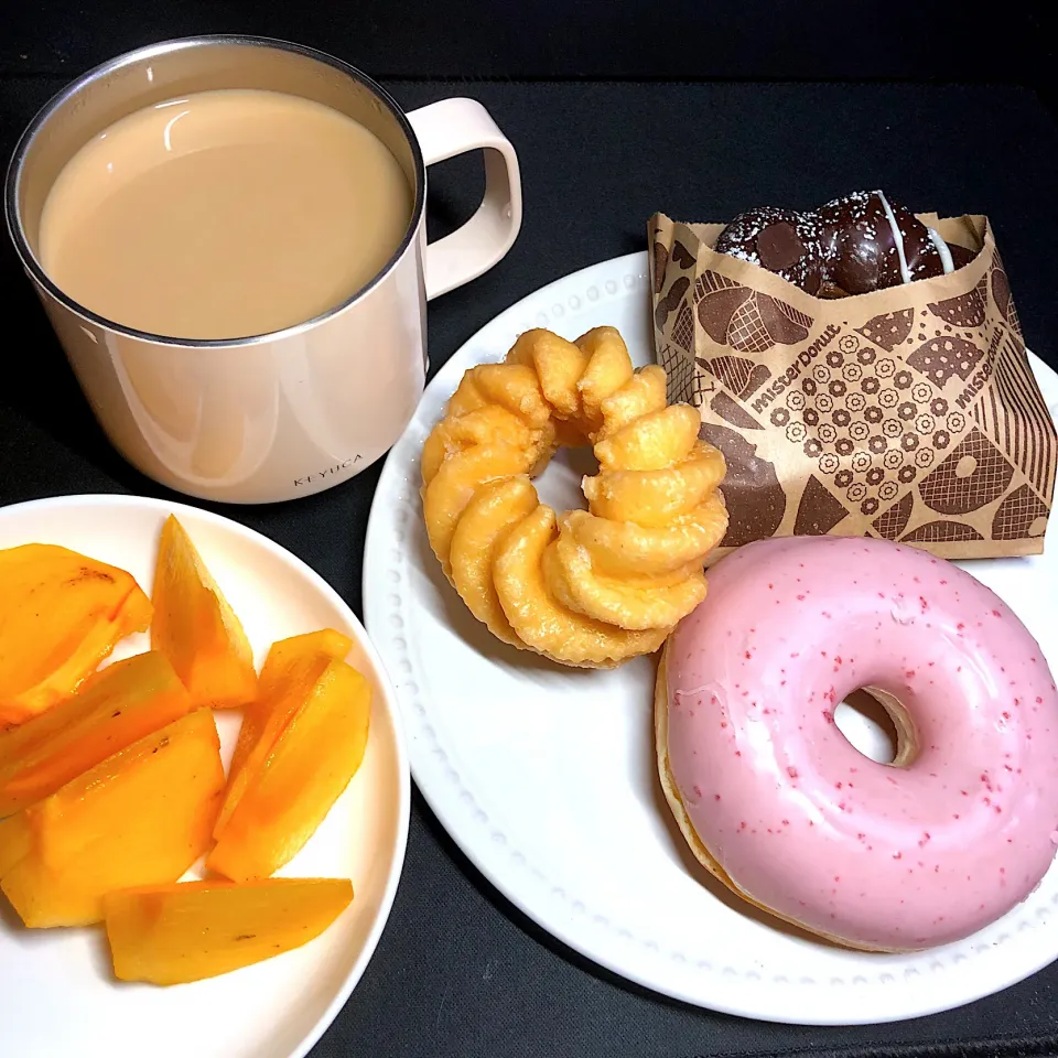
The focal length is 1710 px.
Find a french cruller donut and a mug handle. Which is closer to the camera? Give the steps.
French cruller donut: at (591, 549), depth ~ 36.3 cm
Mug handle: at (496, 204), depth ~ 40.8 cm
Depths: 36.3 < 40.8
Answer: french cruller donut
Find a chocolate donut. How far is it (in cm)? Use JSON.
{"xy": [841, 246], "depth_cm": 41.4}
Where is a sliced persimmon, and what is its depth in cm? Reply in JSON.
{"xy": [216, 925], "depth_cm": 33.6}
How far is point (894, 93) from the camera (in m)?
0.516
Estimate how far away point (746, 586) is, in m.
0.380
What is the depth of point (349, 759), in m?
0.353
